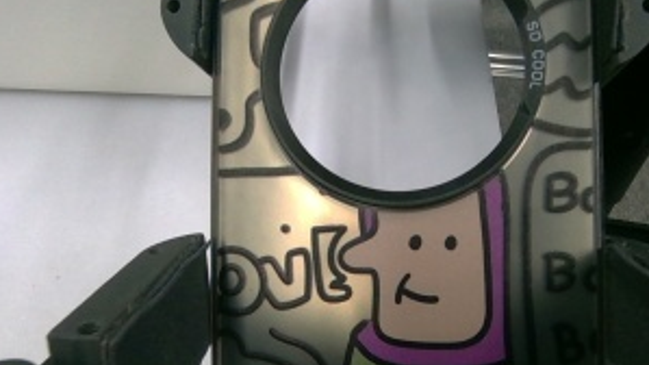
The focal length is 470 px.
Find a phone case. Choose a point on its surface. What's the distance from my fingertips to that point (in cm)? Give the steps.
Where the fingertips would meet: pixel (390, 264), depth ≈ 11.4 cm
Phone case: pixel (404, 361), depth ≈ 8.8 cm
Forward = object depth - fingertip depth = 8.8 - 11.4 = -2.6 cm
Right of the fingertips ≈ 0.1 cm
Down from the fingertips ≈ 1.7 cm
Distance = √(forward² + right² + down²) = √((-2.6)² + 0.1² + 1.7²) = 3.1 cm
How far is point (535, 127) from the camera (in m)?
0.088
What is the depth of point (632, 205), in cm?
101.4
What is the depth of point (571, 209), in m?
0.087
